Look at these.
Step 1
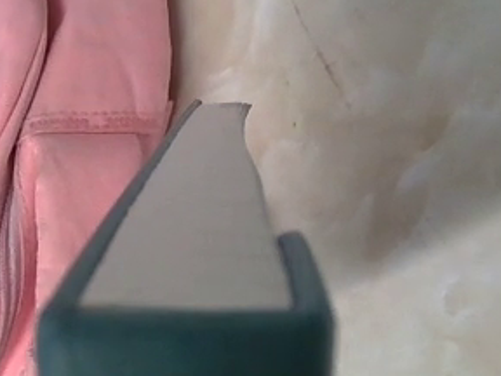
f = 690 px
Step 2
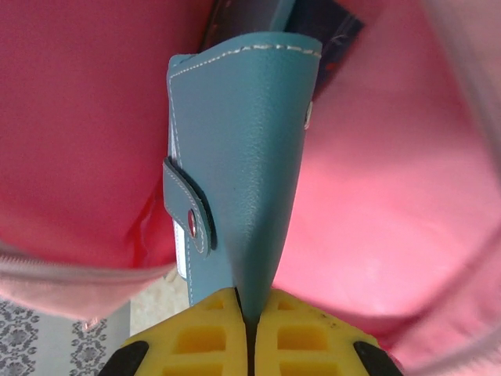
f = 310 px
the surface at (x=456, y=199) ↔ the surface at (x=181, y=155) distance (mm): 147
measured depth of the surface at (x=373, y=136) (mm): 195
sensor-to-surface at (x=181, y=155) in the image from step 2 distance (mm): 111
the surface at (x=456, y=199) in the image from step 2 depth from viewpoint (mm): 164
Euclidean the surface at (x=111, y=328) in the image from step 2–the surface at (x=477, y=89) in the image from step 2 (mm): 792
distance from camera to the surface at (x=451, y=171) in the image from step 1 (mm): 201
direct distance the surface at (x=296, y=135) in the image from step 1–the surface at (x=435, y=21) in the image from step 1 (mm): 58
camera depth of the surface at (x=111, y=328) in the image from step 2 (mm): 702
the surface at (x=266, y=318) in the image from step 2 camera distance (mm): 73
